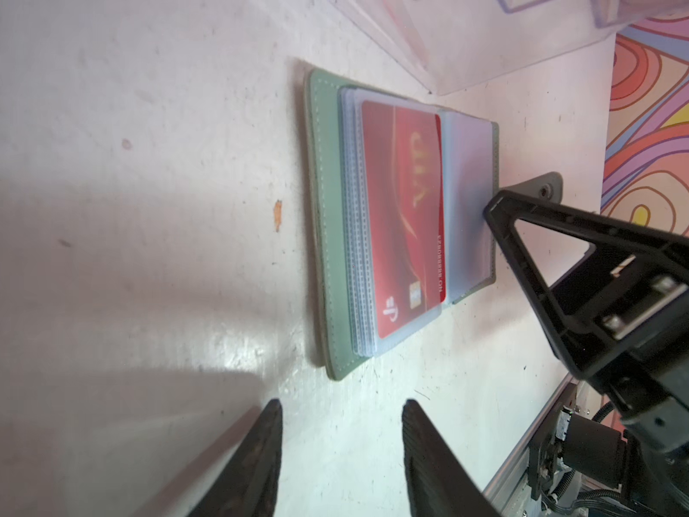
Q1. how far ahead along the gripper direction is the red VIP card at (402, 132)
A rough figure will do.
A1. 7 cm or so.

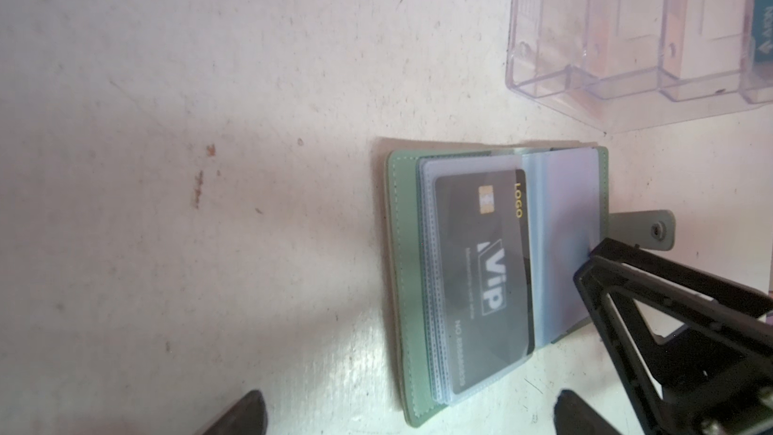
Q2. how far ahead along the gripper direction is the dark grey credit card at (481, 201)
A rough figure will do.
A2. 7 cm or so.

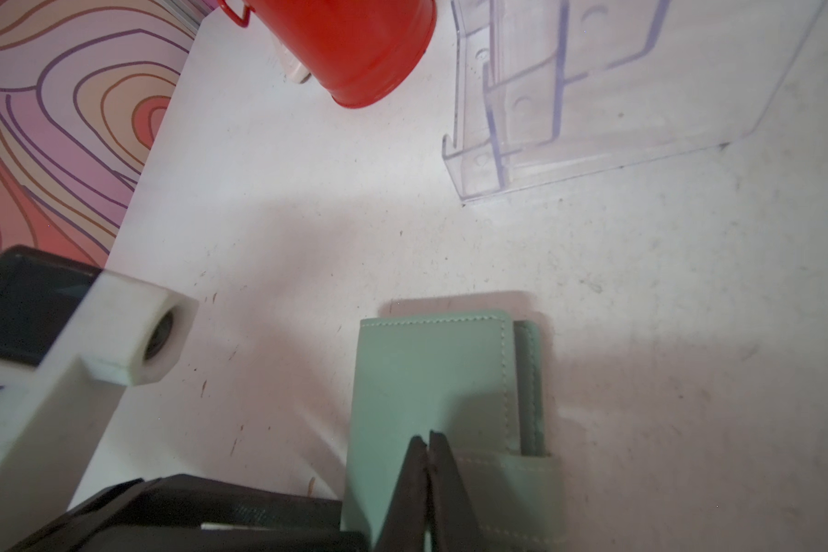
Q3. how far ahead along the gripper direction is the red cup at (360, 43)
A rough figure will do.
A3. 15 cm or so.

